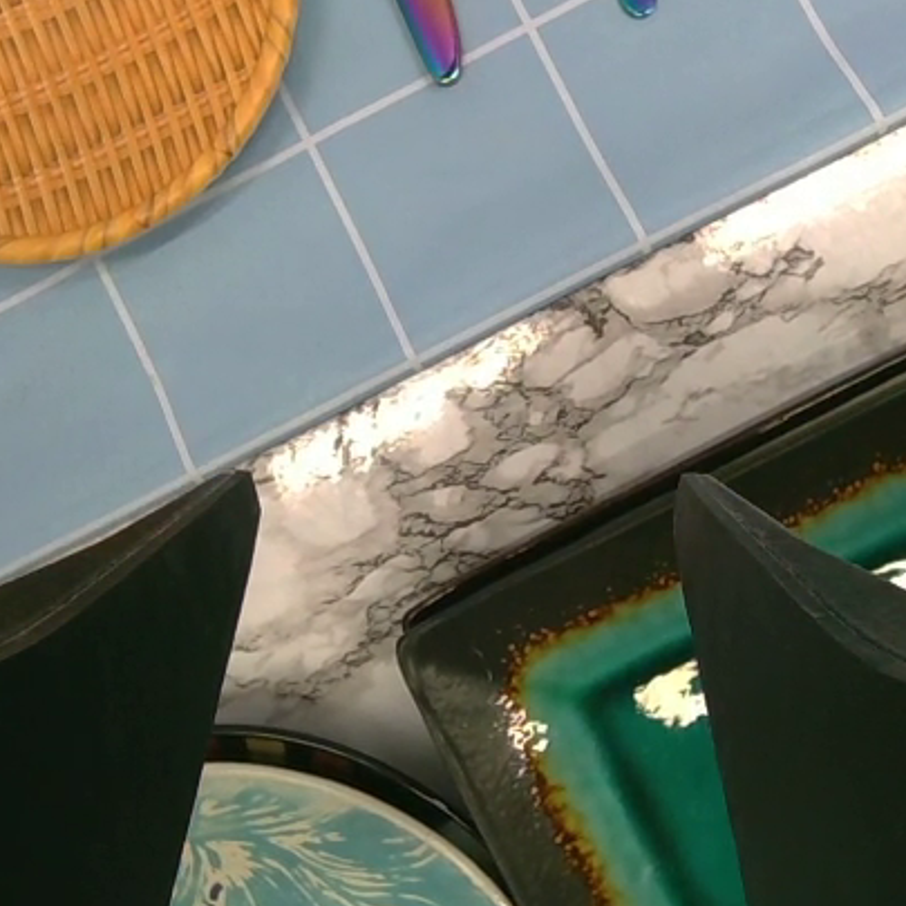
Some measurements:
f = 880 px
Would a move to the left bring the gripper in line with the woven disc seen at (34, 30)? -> yes
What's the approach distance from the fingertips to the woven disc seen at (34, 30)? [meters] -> ~0.192 m
